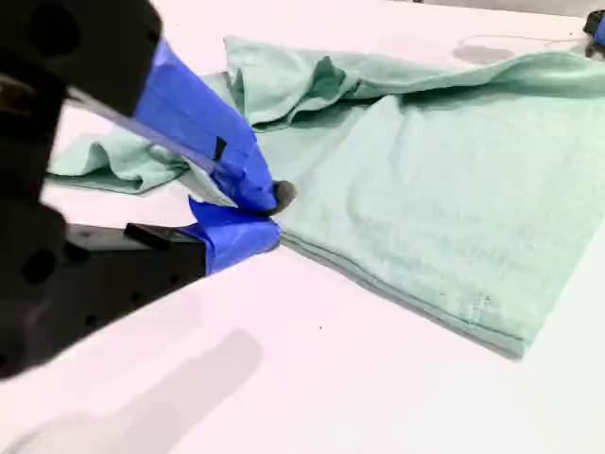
Q1. What's the depth of the surface at (551, 44) in this frame, in cm? Don't use digits.
A1. thirty-six centimetres

Q2. Guess how far the surface at (586, 85) is from the lens. (Unit: cm) Don't use digits.
A2. twenty-six centimetres

Q3. please estimate depth for the surface at (471, 60)
(Unit: cm) Don't use digits.
A3. thirty-four centimetres

Q4. What's the distance between the surface at (471, 60) and the surface at (551, 44), in cm? Don't use digits.
A4. eight centimetres

